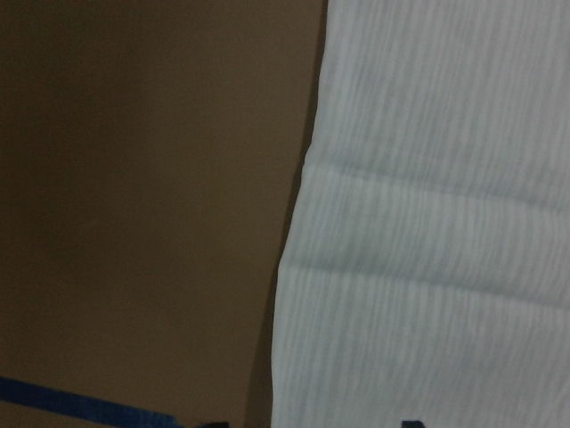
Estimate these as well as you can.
How far is the surface at (x=461, y=386) from me, looking through this camera? No need to be exact. 18 cm or so.
How far does the camera sit from the surface at (x=21, y=384)? No need to be exact. Roughly 18 cm from the viewpoint.
Quick one: depth of the surface at (x=270, y=245)? No need to be exact. It's roughly 18 cm from the lens.
What is the depth value of the surface at (x=176, y=261)? No need to be exact. Estimated at 18 cm.
what is distance of the surface at (x=494, y=72) to the camera
No need to be exact. Close to 18 cm.
Estimate how far from the lens the surface at (x=390, y=214) is. No need to be exact. Its depth is about 18 cm.
From the camera's point of view, is the surface at (x=288, y=73) more than 42 cm away? no
